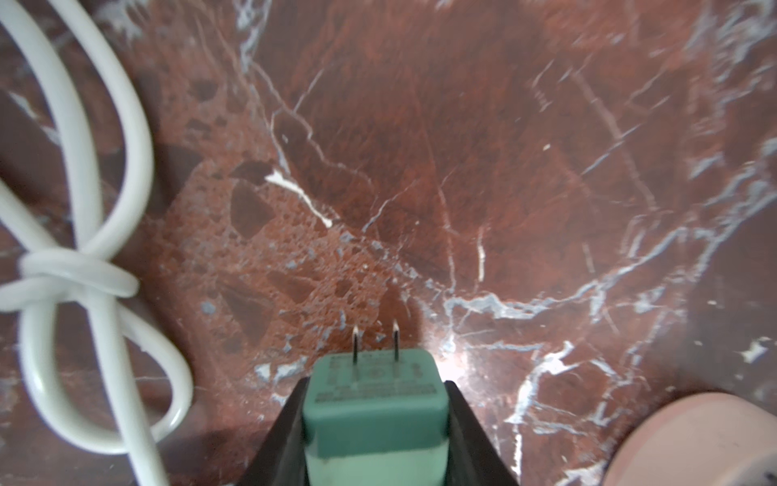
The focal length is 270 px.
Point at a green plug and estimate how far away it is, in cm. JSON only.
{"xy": [376, 397], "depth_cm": 7.5}
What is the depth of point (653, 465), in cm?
11.7
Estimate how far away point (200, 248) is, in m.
0.10
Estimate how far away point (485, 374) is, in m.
0.12
